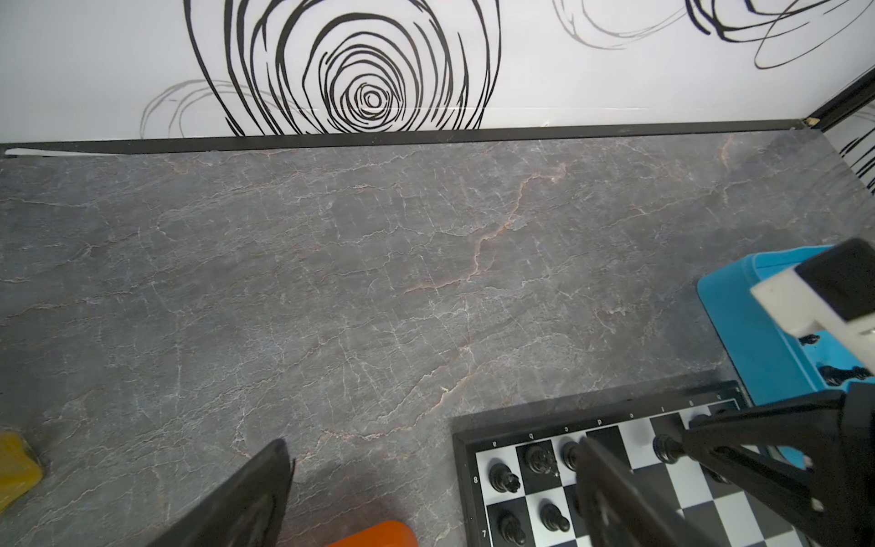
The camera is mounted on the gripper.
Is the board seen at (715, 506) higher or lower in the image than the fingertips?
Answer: Lower
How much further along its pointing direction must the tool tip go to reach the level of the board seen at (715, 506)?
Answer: 8.0 cm
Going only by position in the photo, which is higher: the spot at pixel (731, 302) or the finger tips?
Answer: The spot at pixel (731, 302)
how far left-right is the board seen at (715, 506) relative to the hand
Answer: Right: 23.0 cm
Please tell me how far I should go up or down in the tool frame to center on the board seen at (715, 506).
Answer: Down: 17.8 cm
